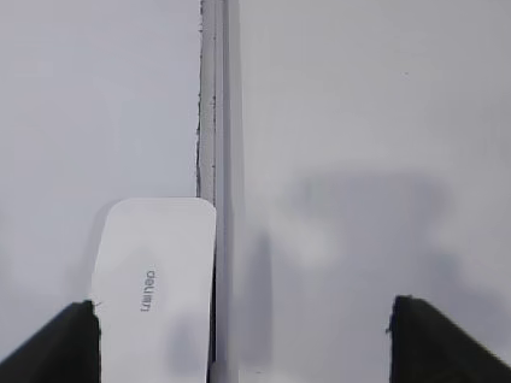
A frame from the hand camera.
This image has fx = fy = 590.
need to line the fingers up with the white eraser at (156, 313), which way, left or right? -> Left for the white eraser at (156, 313).
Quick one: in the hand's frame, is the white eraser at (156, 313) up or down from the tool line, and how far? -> Move 88 millimeters down.
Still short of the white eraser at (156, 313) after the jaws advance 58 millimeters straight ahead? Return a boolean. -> True
